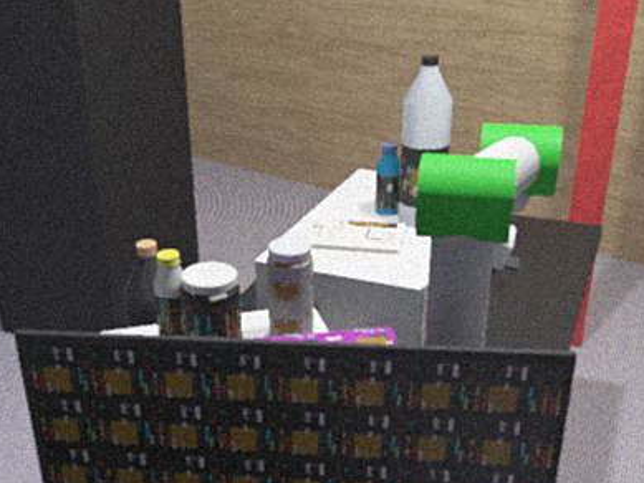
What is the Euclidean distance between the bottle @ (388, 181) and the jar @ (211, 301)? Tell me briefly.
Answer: roughly 0.65 m
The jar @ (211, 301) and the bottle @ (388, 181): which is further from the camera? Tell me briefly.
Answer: The bottle is more distant.
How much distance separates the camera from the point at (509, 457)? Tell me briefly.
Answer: Somewhere near 0.86 m.
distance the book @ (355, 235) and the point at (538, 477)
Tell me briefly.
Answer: Best guess: 0.78 m.
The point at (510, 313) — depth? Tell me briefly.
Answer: Its depth is about 1.76 m.
